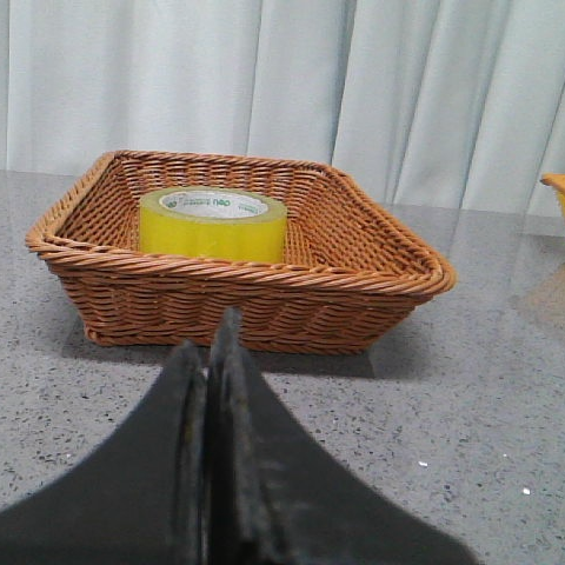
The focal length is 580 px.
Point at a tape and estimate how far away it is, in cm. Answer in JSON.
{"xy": [231, 224], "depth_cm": 38.3}
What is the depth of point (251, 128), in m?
0.760
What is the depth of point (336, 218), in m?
0.512
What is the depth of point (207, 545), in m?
0.083
